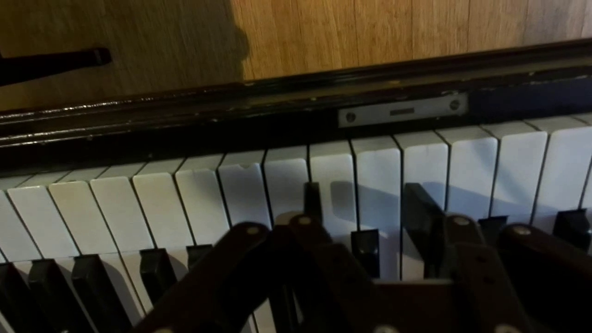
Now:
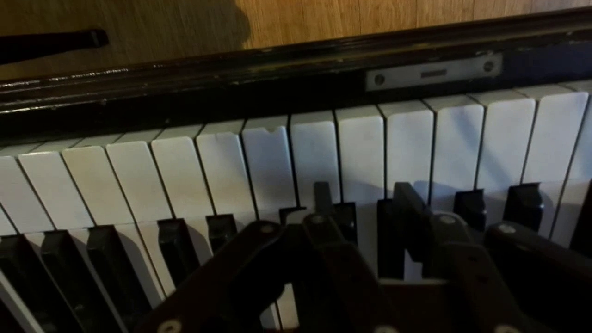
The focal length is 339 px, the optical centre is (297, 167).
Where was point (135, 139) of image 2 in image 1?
[117, 174]
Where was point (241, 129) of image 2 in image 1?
[218, 165]
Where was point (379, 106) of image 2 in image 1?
[351, 142]
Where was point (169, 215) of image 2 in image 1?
[151, 245]
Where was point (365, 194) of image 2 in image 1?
[339, 226]
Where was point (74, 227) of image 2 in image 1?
[60, 256]
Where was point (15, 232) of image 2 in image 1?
[5, 260]
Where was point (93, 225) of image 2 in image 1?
[79, 254]
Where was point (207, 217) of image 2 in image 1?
[187, 247]
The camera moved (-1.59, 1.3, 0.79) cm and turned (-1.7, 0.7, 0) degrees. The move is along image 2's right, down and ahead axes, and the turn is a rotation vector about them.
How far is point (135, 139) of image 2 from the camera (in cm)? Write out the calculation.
Same point in image 1: (117, 174)
Lens distortion: small
Without the rotation = (117, 174) rotated by (1.7, -0.7, 0) degrees = (112, 164)
Parallax in y = 164 - 139 = 25 px
Pixels from centre = 164 - 167 = -3 px
Depth = (focal length * move down - pixels from centre * move ahead) / parallax = (339 * 1.3 - (-3) * 0.79) / 25 = (440.7 - (-2.37)) / 25 = 443.07 / 25 = 17.7 cm
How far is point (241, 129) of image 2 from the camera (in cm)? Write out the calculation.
Same point in image 1: (218, 165)
Lens distortion: small
Without the rotation = (218, 165) rotated by (1.7, -0.7, 0) degrees = (214, 155)
Parallax in x = 214 - 241 = -27 px
Pixels from centre = 214 - 297 = -83 px
Depth = (focal length * move right - pixels from centre * move ahead) / parallax = (339 * (-1.59) - (-83) * 0.79) / (-27) = (-539.01 - (-65.57)) / (-27) = -473.44 / (-27) = 17.5 cm
